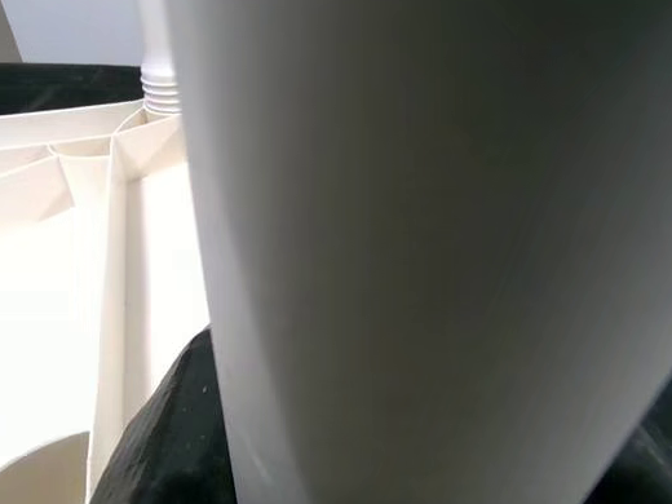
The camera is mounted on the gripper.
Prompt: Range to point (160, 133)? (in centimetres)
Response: 32.6cm.

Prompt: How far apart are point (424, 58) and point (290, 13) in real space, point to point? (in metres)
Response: 0.011m.

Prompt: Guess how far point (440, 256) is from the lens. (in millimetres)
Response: 48mm.

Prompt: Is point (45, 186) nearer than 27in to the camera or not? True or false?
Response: True.

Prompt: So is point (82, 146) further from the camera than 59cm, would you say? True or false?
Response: False.

